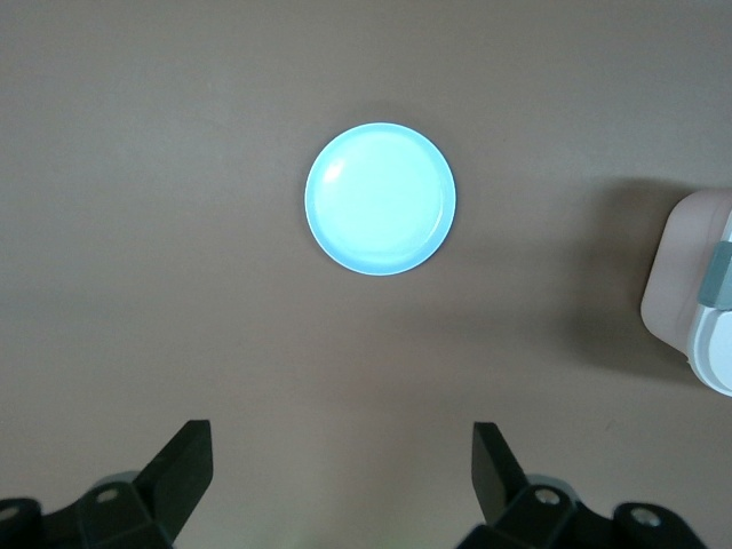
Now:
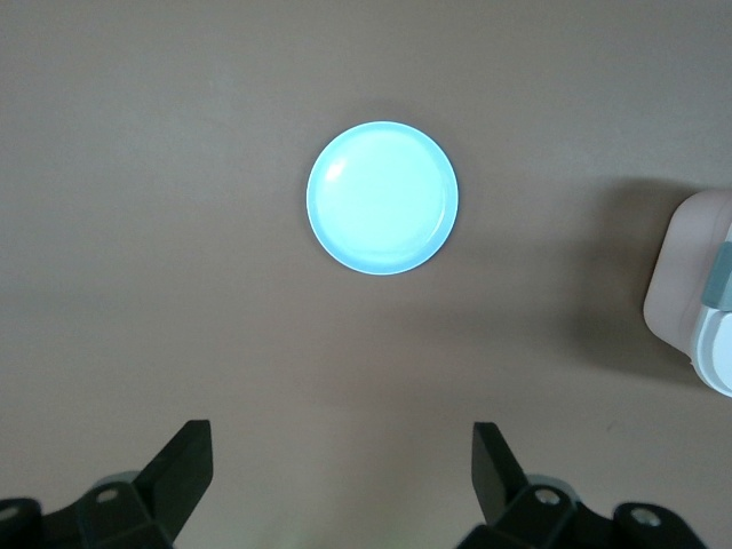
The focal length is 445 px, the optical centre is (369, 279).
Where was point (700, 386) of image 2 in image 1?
[697, 384]
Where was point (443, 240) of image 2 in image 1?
[441, 241]
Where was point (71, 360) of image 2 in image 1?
[71, 362]
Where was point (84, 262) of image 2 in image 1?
[83, 264]
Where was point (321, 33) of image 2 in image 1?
[319, 36]
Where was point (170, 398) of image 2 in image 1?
[170, 399]
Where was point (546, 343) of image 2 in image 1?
[544, 343]
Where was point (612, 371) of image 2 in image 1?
[610, 370]
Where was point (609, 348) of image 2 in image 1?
[606, 347]
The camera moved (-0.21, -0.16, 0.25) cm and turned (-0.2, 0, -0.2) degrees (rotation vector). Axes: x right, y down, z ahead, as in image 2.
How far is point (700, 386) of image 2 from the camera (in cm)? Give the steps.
Match in image 1: (697, 384)
Lens distortion: small
With the camera's turn undone = (697, 384) rotated by (0.2, 0, 0.2) degrees = (696, 384)
Shift in x = 696 - 700 = -4 px, too small to triangulate
Depth by eye ~ 60.7 cm
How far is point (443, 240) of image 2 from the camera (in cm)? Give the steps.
Match in image 1: (441, 241)
Lens distortion: small
With the camera's turn undone = (441, 241) rotated by (0.2, 0, 0.2) degrees = (441, 240)
Shift in x = 441 - 443 = -2 px, too small to triangulate
Depth by eye ~ 55.6 cm
